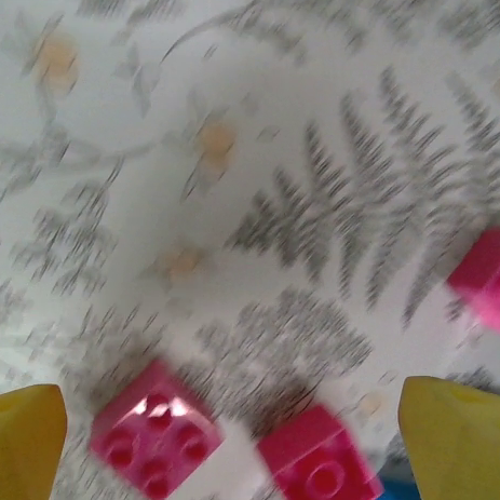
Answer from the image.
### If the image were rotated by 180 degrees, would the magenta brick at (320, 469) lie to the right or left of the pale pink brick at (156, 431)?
left

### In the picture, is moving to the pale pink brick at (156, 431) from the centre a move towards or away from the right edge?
away from

